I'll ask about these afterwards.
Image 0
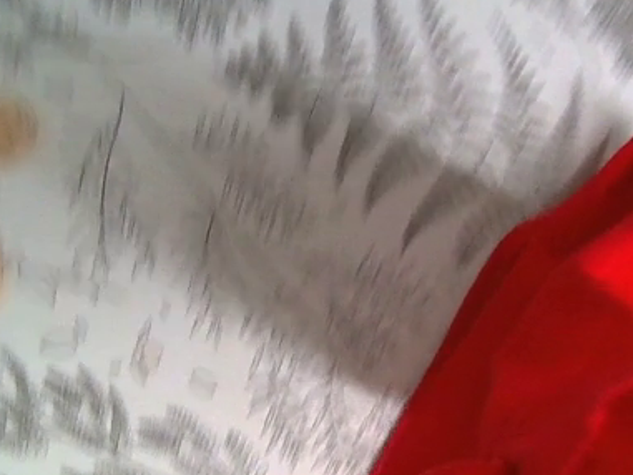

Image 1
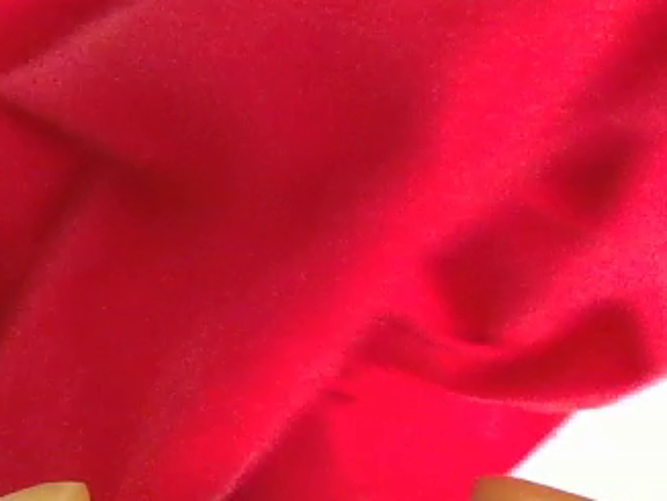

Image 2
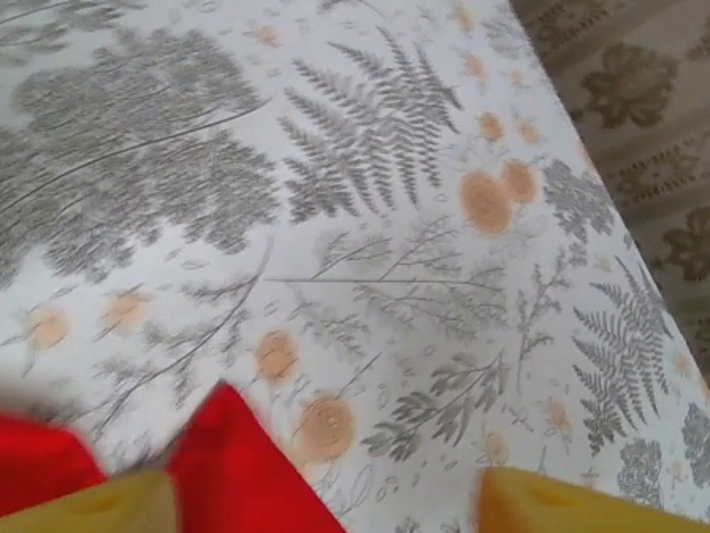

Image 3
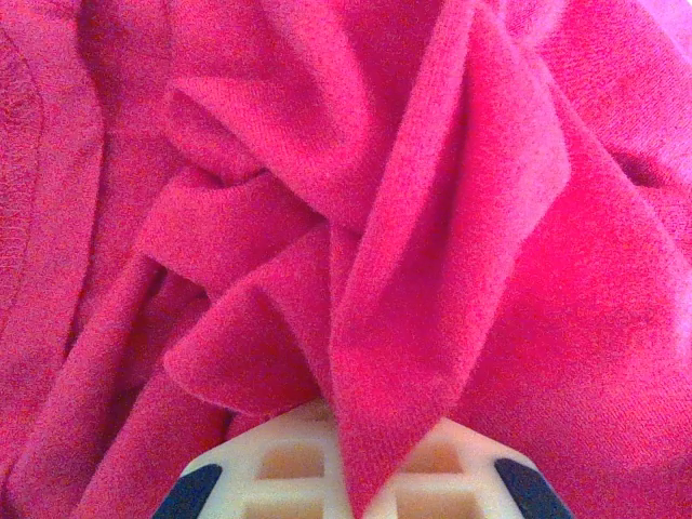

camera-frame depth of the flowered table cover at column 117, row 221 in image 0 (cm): 19
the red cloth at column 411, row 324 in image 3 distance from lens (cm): 7
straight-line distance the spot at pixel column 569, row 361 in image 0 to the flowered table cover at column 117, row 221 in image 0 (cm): 16
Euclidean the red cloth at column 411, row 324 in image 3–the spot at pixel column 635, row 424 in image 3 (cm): 6
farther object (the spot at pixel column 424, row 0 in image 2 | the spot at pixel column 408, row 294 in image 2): spot at pixel column 424, row 0 in image 2
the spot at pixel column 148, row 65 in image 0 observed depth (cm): 20
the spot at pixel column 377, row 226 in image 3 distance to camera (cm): 7
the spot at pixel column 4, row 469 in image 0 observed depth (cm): 17
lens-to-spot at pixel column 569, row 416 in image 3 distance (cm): 9
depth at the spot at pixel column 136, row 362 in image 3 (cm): 10
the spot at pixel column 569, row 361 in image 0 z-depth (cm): 22
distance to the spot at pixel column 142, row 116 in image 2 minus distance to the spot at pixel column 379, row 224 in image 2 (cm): -6
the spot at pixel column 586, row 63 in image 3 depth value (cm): 9
